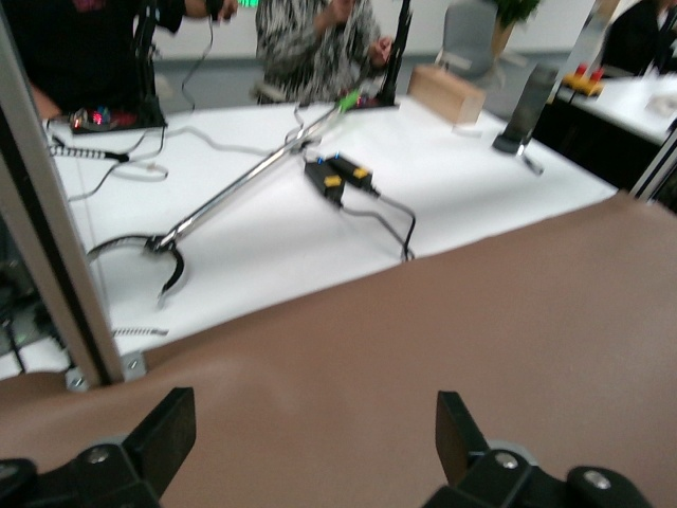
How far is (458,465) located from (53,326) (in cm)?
53.1

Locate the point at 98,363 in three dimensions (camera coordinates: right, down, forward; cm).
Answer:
(-25.5, 11.0, 42.8)

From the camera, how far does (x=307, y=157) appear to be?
0.91m

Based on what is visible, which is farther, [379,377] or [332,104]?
[332,104]

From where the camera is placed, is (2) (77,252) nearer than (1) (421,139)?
Yes

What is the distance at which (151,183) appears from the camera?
768 millimetres

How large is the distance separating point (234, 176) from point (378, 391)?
53.1cm

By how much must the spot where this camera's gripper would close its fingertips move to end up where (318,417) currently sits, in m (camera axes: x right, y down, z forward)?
(-0.016, 0.120, 0.305)

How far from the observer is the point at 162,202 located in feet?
2.39

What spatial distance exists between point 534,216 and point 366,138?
0.45 metres

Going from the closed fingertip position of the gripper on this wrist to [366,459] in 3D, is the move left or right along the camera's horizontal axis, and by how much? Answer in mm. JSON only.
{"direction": "right", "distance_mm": 37}

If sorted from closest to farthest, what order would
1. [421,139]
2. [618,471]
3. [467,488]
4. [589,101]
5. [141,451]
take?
[467,488]
[141,451]
[618,471]
[421,139]
[589,101]

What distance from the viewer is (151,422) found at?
0.12 metres

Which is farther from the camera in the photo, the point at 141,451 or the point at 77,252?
the point at 77,252

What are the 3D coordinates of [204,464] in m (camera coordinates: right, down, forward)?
(-0.139, 0.208, 0.413)

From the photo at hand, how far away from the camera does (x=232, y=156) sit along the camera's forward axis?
0.88m

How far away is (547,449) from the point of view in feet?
1.58

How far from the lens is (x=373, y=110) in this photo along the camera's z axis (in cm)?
118.6

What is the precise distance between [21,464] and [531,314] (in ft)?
2.18

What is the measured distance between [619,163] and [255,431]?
1.64 m

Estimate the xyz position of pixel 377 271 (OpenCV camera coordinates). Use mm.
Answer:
(58, 21, 672)

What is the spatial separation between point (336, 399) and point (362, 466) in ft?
0.26

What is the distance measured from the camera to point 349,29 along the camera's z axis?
4.514 feet

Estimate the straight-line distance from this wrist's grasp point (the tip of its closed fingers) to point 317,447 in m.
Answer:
0.32

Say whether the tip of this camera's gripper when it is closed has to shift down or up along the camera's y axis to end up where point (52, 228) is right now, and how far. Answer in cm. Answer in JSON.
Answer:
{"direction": "up", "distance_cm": 8.6}

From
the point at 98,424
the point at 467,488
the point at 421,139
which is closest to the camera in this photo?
the point at 467,488

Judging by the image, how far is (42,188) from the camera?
0.29 m
